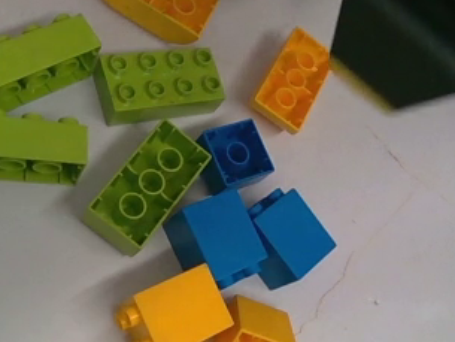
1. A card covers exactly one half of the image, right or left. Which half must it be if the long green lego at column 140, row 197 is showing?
right
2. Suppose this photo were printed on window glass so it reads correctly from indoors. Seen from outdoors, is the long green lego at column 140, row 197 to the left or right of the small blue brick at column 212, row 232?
right
